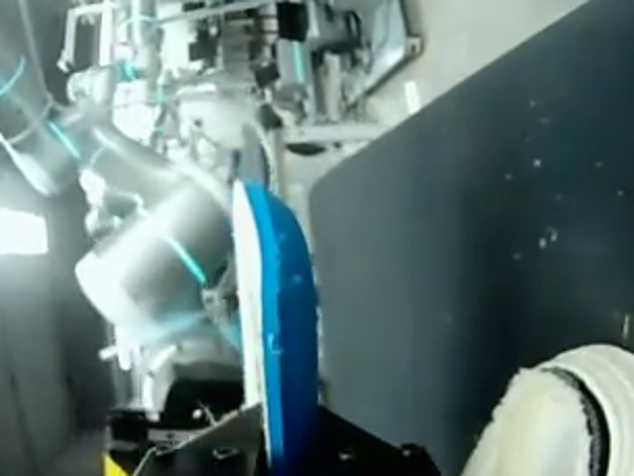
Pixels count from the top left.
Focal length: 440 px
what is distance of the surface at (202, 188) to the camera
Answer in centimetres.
About 40.6 centimetres.
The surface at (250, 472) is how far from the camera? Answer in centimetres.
About 8.4 centimetres.
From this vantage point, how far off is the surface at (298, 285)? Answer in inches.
About 3.8 inches.
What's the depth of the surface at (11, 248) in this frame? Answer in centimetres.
About 268.7 centimetres.
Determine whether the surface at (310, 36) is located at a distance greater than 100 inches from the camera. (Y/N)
N.
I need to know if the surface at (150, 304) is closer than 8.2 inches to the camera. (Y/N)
N.
